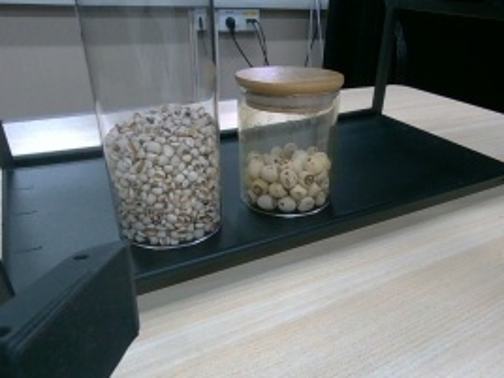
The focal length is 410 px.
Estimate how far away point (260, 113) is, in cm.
26.7
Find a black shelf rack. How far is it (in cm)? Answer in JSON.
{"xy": [59, 217], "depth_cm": 27.2}
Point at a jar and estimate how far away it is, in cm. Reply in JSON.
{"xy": [288, 94], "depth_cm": 25.4}
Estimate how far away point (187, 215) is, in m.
0.237
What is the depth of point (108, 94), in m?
0.202
